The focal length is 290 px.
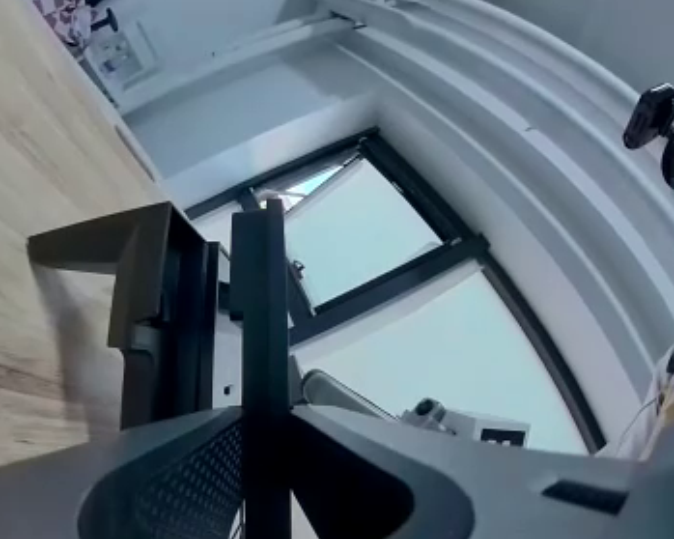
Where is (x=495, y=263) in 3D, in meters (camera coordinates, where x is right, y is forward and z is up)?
(0.752, 1.359, 0.026)

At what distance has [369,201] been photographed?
1.748 m

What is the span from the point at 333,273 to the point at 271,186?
620 mm

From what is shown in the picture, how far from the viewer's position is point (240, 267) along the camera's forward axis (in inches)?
3.94

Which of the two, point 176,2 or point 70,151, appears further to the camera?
point 176,2

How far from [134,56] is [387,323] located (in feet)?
7.506

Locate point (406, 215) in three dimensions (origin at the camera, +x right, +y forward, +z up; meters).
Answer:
(0.392, 1.644, 0.300)

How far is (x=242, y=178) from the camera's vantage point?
1550mm

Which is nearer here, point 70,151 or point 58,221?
point 58,221

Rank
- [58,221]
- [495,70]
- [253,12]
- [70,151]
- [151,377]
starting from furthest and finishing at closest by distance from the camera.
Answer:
[253,12] > [495,70] > [70,151] > [58,221] > [151,377]

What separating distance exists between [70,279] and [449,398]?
1344mm

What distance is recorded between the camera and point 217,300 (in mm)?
145

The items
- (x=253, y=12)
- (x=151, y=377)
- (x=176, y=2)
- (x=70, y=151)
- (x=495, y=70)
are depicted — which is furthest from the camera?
(x=253, y=12)

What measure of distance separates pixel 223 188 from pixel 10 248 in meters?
1.575

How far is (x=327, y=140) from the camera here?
1.645 m

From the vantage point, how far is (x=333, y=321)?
121.5 centimetres

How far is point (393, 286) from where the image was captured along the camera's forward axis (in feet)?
4.222

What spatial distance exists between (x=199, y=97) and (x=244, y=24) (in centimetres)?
72.2

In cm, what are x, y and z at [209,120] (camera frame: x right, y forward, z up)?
(-72.5, 150.8, 89.7)

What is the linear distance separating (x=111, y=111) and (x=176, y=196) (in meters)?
1.202

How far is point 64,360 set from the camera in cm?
11.1

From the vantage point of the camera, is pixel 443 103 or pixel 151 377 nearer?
pixel 151 377

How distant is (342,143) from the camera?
66.76 inches
